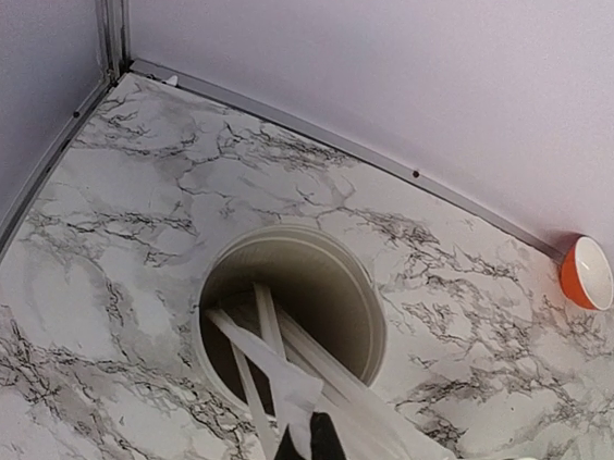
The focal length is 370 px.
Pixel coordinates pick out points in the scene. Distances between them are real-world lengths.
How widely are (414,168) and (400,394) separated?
11.47 inches

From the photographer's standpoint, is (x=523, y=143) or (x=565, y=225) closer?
(x=523, y=143)

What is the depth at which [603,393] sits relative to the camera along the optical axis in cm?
42.5

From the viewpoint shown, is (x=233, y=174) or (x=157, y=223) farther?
(x=233, y=174)

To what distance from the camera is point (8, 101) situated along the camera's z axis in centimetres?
26.6

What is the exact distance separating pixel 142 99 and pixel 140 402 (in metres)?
0.328

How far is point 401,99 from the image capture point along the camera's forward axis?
1.289ft

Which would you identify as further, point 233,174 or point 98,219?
point 233,174

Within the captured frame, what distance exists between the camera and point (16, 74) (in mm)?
262

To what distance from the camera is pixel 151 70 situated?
1.375 feet

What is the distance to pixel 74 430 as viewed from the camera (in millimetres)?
236

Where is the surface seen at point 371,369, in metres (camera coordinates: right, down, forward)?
(0.035, 0.076, 0.189)

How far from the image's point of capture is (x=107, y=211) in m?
0.324

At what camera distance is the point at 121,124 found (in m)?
0.366

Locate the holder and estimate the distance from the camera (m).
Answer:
(371, 315), 0.205 m

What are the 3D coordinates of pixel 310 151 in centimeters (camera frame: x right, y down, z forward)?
(0.4, -9.2, 42.5)

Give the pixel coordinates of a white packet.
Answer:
(290,387)

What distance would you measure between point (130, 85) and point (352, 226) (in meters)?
0.317

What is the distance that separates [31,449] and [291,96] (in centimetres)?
46.8
